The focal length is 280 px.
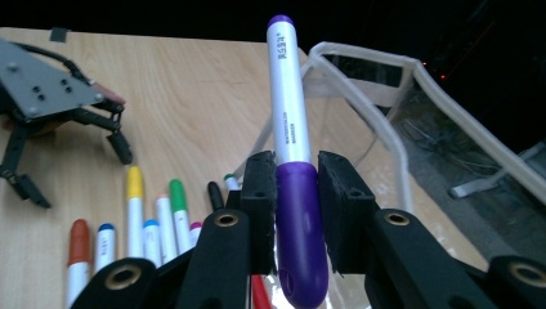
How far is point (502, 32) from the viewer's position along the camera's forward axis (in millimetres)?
1543

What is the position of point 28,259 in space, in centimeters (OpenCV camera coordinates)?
(-22.2, 9.6, 25.4)

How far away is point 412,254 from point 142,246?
28.3 centimetres

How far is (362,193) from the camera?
0.075 m

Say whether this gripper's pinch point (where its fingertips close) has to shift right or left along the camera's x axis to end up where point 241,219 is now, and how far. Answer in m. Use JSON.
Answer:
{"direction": "left", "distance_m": 0.016}

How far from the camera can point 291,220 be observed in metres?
0.091

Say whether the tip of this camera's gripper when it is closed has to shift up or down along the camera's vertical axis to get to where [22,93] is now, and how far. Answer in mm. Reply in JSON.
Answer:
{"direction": "up", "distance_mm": 58}

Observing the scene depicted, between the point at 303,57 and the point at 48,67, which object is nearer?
the point at 48,67

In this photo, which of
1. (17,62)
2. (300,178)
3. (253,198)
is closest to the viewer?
(253,198)

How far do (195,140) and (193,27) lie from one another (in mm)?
961

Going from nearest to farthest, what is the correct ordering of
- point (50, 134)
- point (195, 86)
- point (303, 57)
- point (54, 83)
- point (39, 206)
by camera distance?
point (54, 83), point (39, 206), point (50, 134), point (195, 86), point (303, 57)

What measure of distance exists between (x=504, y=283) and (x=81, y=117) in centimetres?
35.6

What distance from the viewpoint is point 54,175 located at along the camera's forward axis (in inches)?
12.30

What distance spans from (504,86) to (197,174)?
1771 millimetres

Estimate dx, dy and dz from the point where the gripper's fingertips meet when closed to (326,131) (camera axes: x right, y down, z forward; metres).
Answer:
(0.090, -0.048, 0.403)

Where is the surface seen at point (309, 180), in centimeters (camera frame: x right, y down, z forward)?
(1.3, 0.9, 9.8)

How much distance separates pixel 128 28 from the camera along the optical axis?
3.440 feet

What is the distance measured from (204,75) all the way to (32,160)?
297 mm

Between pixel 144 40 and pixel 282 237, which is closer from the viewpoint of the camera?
pixel 282 237

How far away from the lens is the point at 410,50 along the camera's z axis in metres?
1.443

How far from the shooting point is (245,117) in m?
0.477

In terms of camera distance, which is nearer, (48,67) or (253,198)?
(253,198)

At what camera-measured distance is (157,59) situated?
1.685 ft

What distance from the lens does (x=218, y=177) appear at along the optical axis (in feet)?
1.242

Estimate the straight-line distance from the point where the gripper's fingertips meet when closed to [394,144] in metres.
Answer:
0.111

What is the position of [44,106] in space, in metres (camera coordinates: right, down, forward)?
(-0.201, -0.043, 0.244)

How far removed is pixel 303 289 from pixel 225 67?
21.05 inches
